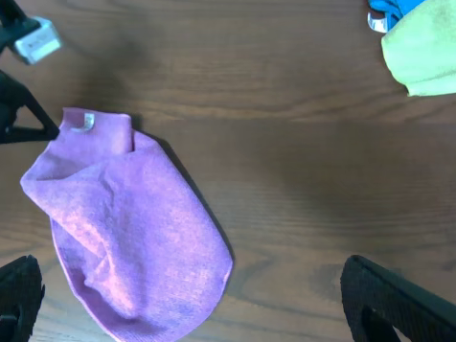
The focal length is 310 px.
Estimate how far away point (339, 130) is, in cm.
39.8
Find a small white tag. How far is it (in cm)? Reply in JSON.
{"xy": [377, 24], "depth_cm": 45.2}
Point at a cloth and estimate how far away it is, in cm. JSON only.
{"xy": [146, 260], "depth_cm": 34.2}
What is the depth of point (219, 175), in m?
0.391
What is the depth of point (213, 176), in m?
0.391
